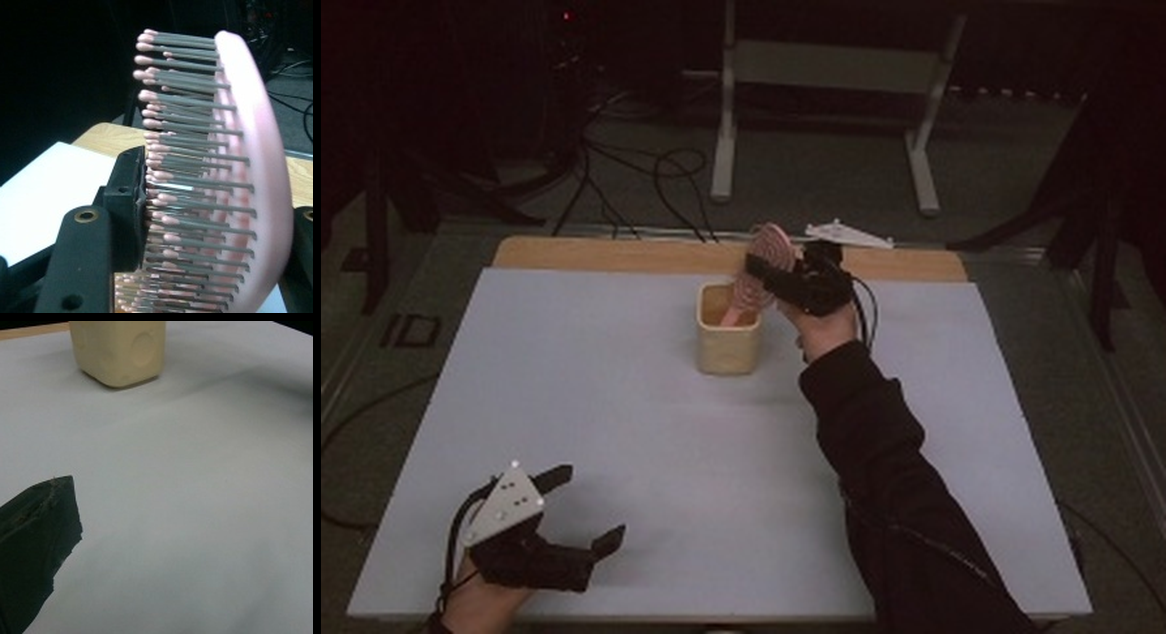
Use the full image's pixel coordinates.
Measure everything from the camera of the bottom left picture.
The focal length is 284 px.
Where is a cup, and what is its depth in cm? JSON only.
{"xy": [119, 351], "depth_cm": 28.0}
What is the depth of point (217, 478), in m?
0.231
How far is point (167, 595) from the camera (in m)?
0.159
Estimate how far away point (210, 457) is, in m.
0.249
